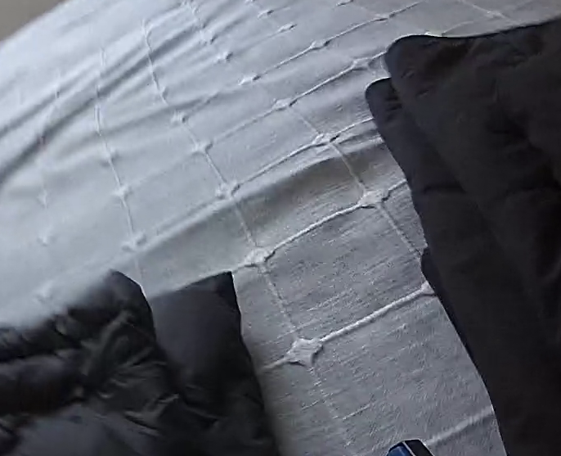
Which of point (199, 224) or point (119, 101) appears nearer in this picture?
point (199, 224)

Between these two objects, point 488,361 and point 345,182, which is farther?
point 345,182

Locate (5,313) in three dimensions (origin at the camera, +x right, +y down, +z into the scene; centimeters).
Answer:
(-19.5, 5.8, 31.6)

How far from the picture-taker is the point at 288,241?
10.85 inches

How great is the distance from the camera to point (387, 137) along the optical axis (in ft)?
0.941

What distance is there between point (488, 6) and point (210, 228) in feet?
1.082

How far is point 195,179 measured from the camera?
348mm

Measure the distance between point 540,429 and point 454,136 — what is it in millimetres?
134

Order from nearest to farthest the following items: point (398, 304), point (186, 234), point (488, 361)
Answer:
point (488, 361)
point (398, 304)
point (186, 234)

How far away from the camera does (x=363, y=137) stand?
315 mm

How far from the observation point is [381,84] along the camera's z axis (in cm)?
32.1

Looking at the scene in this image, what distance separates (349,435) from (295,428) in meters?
0.024

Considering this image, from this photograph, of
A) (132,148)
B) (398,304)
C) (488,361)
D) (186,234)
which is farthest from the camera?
(132,148)

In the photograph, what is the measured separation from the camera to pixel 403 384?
0.198 metres

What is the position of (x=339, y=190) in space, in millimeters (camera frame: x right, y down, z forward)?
(35, -22, 290)

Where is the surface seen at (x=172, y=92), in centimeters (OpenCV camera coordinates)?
(-9.8, -13.0, 46.2)

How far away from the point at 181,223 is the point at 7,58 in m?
0.769

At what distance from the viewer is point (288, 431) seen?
0.656ft

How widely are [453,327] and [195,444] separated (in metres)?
0.119

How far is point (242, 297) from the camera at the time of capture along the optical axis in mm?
258

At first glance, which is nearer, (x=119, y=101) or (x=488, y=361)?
(x=488, y=361)

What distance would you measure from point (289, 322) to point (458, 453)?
0.336 ft

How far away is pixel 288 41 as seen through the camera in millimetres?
459
